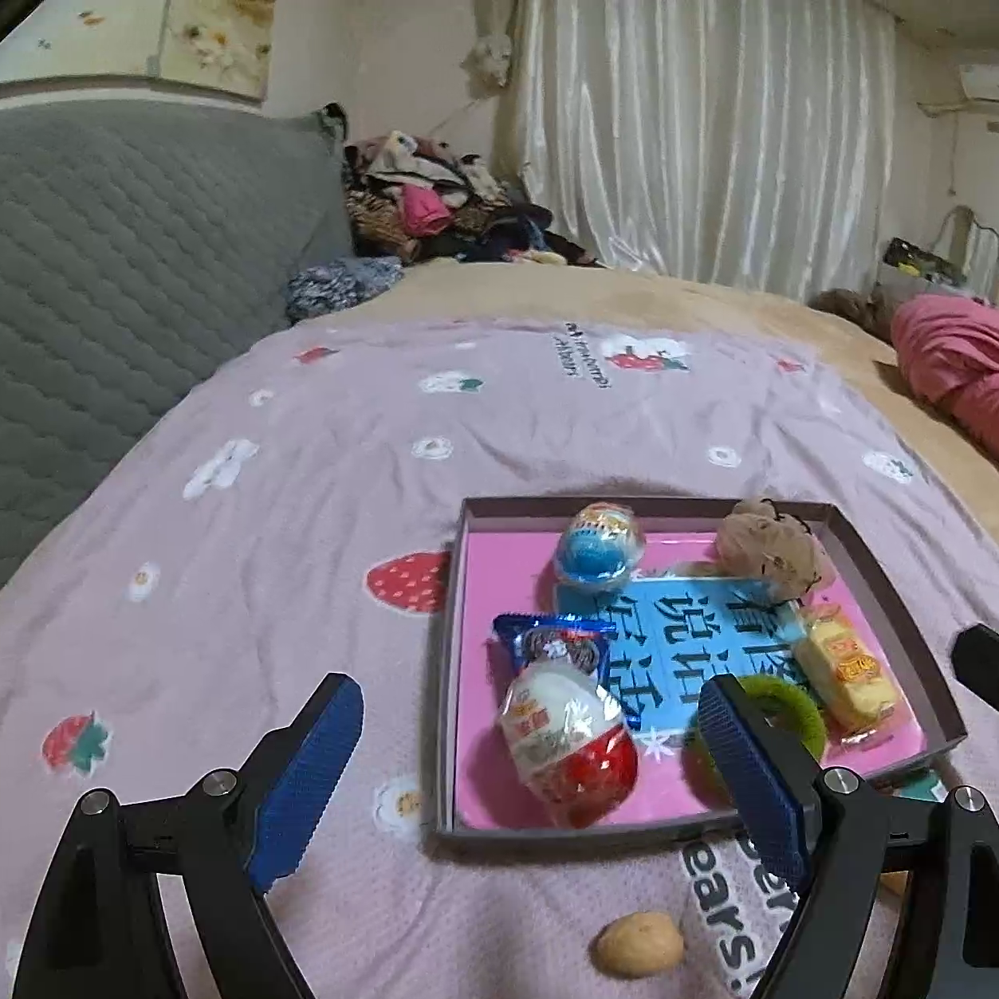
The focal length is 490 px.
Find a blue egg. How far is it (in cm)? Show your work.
Location: (599, 543)
Edge pixels: (577, 594), (621, 506)
Apparent span = sqrt((621 - 577)^2 + (594 - 506)^2) = 98 px
True span: about 6.2 cm
Depth = focal length * true span / apparent span = 490 * 6.2 / 98 = 31.0 cm
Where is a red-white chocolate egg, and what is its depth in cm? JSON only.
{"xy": [570, 749], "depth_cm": 18.0}
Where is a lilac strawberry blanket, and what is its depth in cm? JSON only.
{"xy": [304, 559], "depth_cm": 32.5}
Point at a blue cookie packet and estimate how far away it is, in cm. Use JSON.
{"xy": [550, 643], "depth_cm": 25.9}
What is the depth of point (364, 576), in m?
0.319
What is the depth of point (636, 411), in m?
0.501
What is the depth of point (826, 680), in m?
0.247
